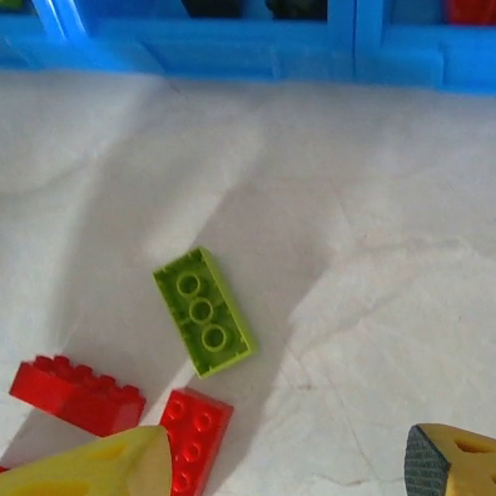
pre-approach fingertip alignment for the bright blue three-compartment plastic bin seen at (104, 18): 9.7 centimetres left, then 7.7 centimetres up
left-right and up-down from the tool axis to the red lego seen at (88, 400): 10.2 centimetres left, then 10.1 centimetres down
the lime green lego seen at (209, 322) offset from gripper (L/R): 4.0 centimetres left
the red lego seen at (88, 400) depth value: 25.4 centimetres
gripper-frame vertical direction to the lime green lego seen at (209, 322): down
